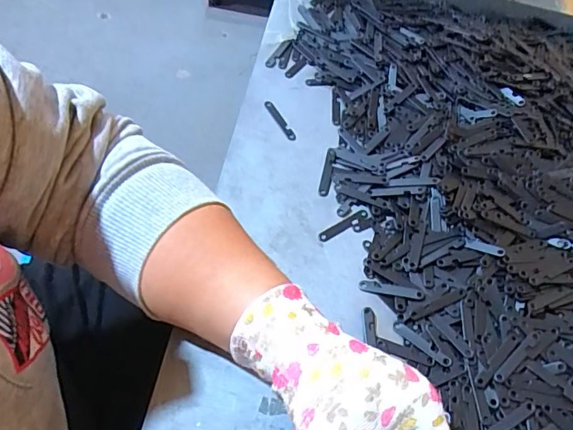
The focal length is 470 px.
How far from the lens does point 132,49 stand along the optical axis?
73.07 inches

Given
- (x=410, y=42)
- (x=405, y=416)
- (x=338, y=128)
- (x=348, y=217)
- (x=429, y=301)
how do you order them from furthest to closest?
(x=410, y=42)
(x=338, y=128)
(x=348, y=217)
(x=429, y=301)
(x=405, y=416)

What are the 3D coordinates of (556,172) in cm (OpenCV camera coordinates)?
(25.4, -4.0, 41.3)

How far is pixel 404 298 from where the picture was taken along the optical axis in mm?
364

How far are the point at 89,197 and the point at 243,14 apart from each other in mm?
1583

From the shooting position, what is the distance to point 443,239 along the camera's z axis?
0.39 meters

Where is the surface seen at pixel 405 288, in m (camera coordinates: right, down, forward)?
(0.097, 0.060, 0.368)

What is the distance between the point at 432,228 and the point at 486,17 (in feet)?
1.02

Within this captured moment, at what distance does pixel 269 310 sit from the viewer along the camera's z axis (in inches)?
10.33

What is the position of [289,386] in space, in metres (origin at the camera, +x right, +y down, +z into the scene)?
(0.002, 0.091, 0.246)

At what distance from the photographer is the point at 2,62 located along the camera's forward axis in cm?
28.4

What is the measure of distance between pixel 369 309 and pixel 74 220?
0.707 feet

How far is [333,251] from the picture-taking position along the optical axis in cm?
39.0

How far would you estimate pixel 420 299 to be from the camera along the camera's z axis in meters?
0.36

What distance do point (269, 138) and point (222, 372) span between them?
0.22 meters

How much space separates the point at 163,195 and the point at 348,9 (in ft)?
1.23

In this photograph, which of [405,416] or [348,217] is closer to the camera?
[405,416]

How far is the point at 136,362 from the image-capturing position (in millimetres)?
514

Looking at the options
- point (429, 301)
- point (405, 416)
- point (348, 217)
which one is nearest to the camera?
point (405, 416)

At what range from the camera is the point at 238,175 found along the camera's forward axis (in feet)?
1.40

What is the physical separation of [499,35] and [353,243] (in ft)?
1.04

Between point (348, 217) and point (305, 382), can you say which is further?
point (348, 217)

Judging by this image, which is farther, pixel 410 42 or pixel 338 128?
pixel 410 42
